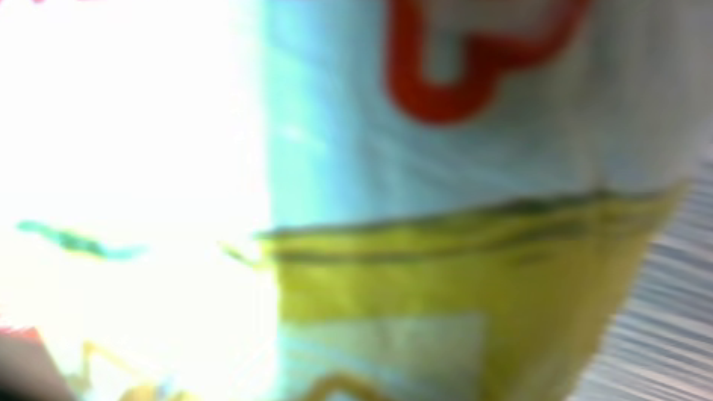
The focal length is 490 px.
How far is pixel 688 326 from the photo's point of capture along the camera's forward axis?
0.111m

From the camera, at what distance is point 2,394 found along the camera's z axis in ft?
1.192

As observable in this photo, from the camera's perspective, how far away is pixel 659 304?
0.110 metres

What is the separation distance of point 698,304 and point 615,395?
0.040 meters

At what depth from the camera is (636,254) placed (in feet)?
0.336

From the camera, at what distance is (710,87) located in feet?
0.266

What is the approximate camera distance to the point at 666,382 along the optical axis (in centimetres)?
12.3

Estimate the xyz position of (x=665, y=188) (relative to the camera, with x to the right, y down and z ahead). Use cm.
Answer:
(5.5, -0.2, 9.2)

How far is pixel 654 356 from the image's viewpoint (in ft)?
0.391

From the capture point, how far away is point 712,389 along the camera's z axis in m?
0.119

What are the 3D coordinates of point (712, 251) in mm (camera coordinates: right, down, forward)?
(68, 10, 98)

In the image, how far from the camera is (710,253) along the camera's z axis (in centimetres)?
9.8

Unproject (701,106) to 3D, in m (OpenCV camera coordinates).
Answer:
(0.055, -0.015, 0.083)
